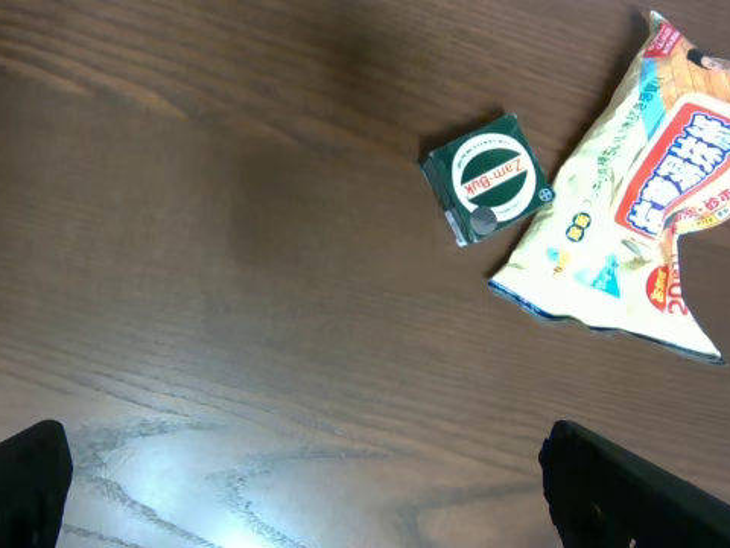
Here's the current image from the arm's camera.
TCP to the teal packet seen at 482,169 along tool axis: 9.2 inches
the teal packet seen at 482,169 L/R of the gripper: Right
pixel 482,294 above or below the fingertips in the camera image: Above
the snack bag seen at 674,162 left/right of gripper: Right
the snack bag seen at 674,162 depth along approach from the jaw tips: 8.4 inches
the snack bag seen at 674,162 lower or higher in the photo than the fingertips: Higher
